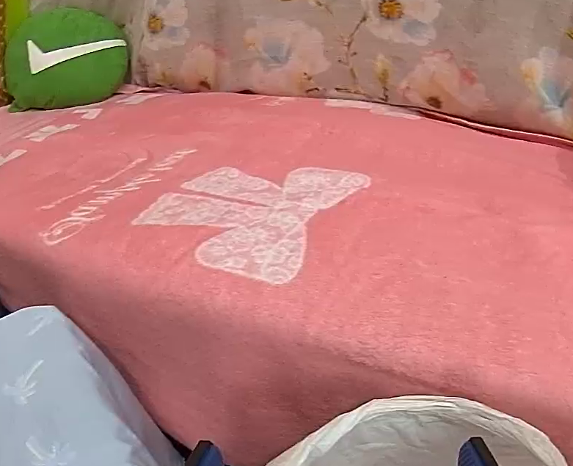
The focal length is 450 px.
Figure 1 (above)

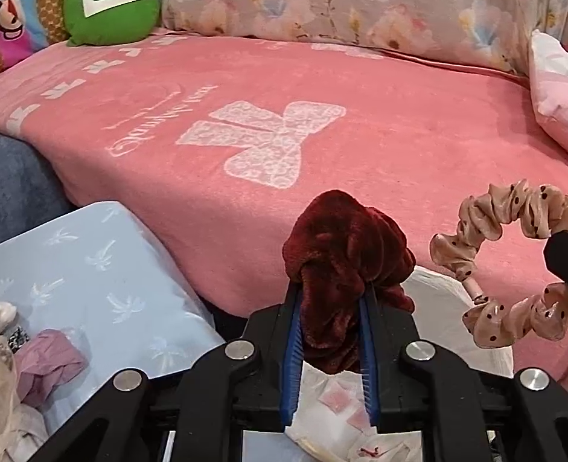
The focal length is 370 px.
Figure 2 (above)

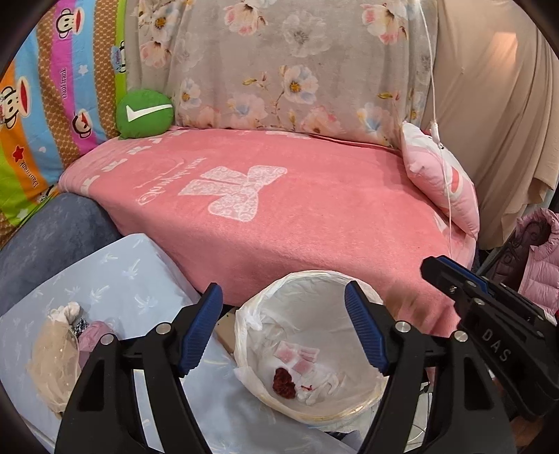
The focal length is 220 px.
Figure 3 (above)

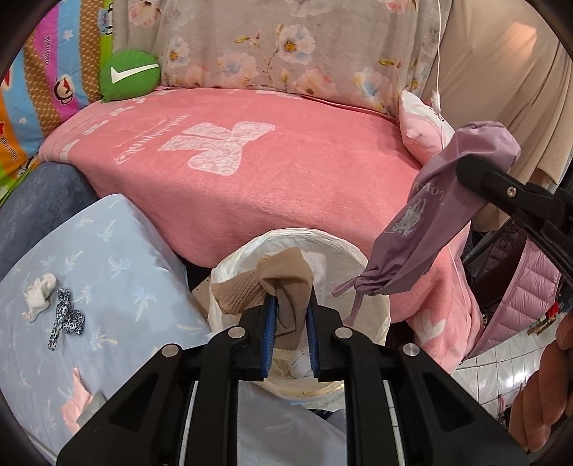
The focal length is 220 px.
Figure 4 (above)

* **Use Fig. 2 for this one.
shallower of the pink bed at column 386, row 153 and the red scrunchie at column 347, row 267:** the red scrunchie
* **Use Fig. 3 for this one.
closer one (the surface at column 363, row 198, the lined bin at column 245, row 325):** the lined bin at column 245, row 325
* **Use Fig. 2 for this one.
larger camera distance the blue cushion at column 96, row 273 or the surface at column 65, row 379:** the blue cushion at column 96, row 273
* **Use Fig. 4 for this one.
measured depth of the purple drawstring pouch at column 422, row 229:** 12.3 cm
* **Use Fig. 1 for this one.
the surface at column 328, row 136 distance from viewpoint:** 74.0 cm
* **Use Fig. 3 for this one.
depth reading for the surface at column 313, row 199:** 49.7 cm
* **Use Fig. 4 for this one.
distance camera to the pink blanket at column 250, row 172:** 39.6 cm
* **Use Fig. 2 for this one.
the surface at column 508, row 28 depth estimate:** 69.6 cm
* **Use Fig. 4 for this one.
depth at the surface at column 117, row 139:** 43.0 cm
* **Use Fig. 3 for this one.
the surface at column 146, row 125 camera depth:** 89.2 cm
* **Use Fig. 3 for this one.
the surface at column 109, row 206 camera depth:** 51.0 cm
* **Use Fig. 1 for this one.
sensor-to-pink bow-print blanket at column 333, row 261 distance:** 43.7 cm
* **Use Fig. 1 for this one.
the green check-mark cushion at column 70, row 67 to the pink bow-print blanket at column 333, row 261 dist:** 97.4 cm
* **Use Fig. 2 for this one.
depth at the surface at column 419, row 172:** 50.9 cm
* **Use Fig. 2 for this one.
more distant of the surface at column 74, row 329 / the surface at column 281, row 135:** the surface at column 281, row 135
